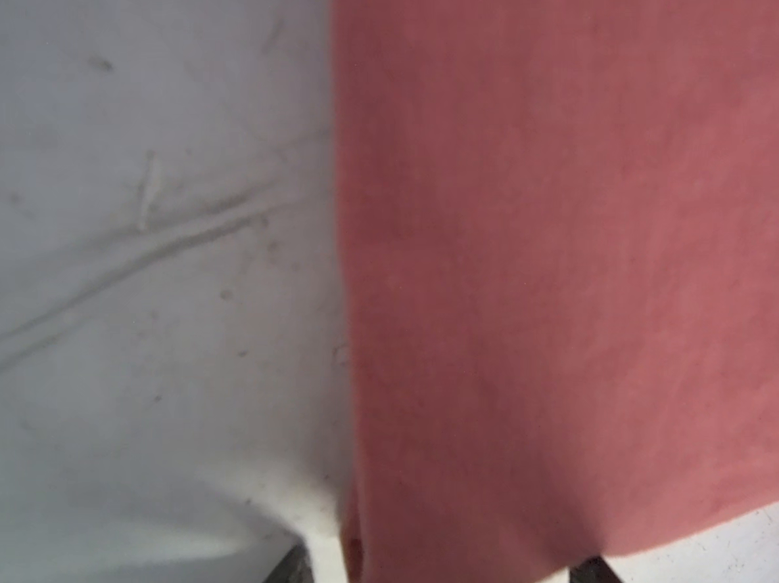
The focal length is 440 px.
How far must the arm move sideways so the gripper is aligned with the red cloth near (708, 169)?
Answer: Around 4 centimeters right.
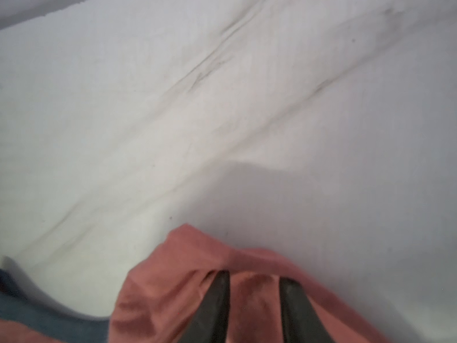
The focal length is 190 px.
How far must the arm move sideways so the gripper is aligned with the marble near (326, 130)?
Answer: Around 4 centimeters right.
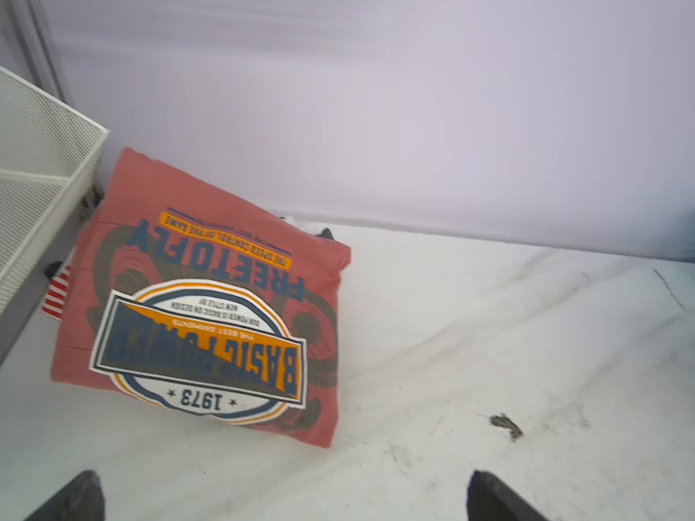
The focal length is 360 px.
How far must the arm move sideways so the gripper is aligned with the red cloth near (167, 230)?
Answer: Around 11 centimeters left.
